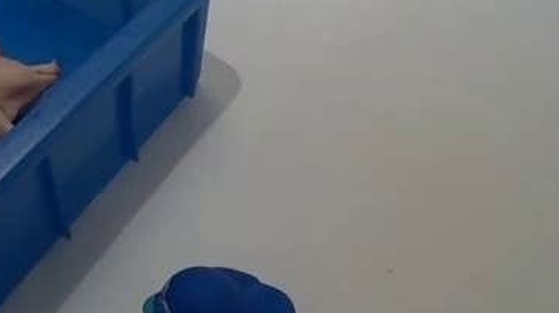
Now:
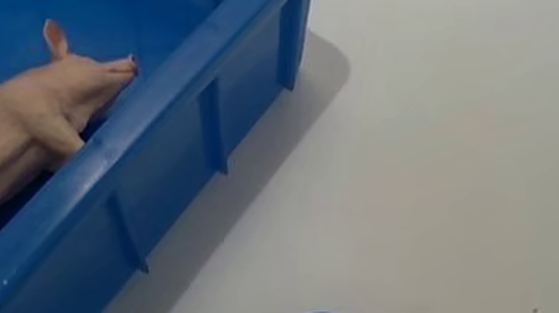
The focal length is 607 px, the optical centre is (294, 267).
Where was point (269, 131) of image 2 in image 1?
[173, 129]
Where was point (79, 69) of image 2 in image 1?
[9, 70]
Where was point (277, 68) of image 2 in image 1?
[179, 78]
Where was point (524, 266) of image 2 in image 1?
[381, 237]
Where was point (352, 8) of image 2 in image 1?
[242, 35]
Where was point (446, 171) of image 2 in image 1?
[319, 164]
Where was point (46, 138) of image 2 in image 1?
out of view
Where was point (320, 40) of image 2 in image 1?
[214, 58]
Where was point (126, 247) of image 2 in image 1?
[53, 213]
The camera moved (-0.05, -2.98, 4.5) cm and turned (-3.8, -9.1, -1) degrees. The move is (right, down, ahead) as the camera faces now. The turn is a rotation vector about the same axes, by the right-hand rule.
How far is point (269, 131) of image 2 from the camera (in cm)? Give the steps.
In image 1: (173, 129)
Lens distortion: small
Corrected for the turn = (173, 129) rotated by (3.8, 9.1, 1) degrees = (273, 88)
Disparity in y = 88 - 131 = -43 px
Pixels from centre = 88 - 267 = -179 px
Depth = (focal length * move down - pixels from centre * move ahead) / disparity = (607 * (-2.98) - (-179) * 4.5) / (-43) = (-1808.86 - (-805.5)) / (-43) = -1003.36 / (-43) = 23.3 cm
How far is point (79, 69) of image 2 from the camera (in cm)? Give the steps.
In image 1: (9, 70)
Lens distortion: small
Corrected for the turn = (9, 70) rotated by (3.8, 9.1, 1) degrees = (118, 34)
Disparity in x = 118 - 79 = 39 px
Pixels from centre = 118 - 294 = -176 px
Depth = (focal length * move right - pixels from centre * move ahead) / disparity = (607 * (-0.05) - (-176) * 4.5) / 39 = (-30.35 - (-792)) / 39 = 761.65 / 39 = 19.5 cm
